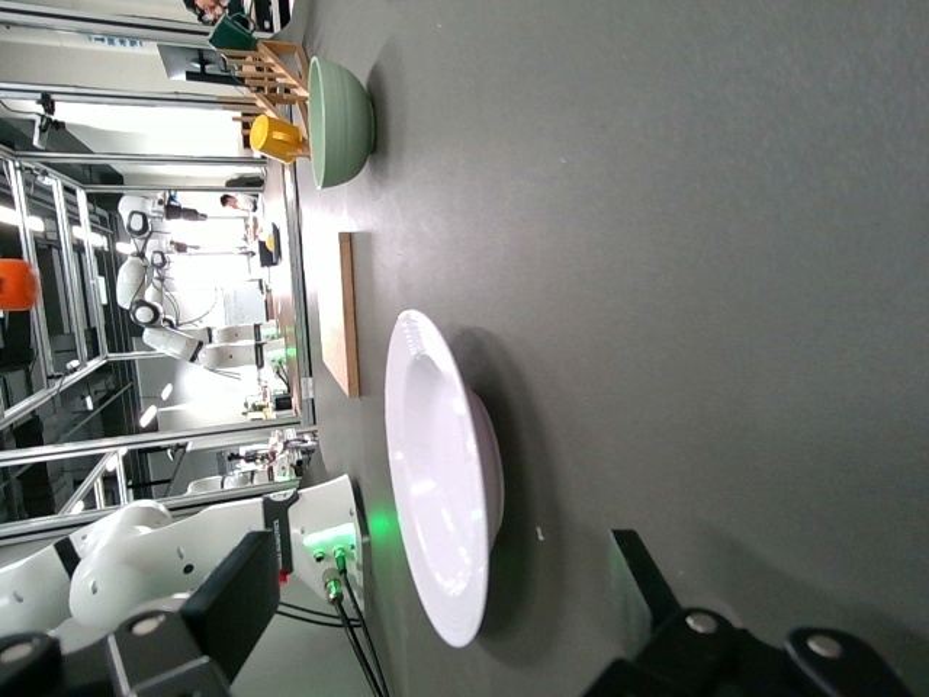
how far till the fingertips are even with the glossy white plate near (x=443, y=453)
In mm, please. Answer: That'd be 244 mm.
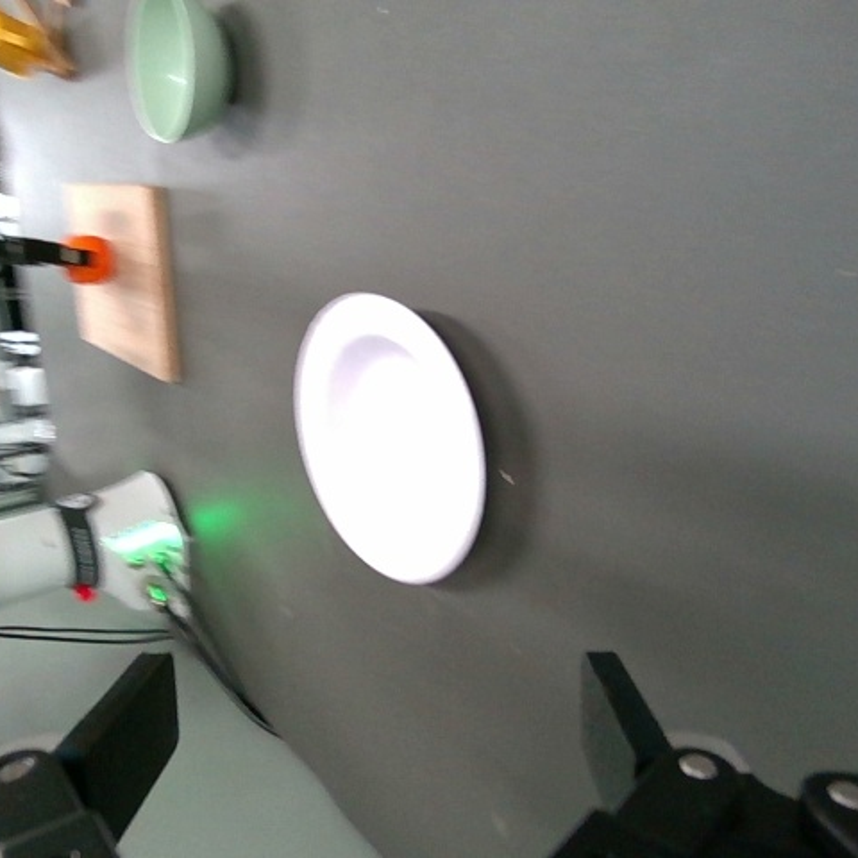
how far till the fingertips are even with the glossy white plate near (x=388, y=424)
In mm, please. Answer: That'd be 385 mm.
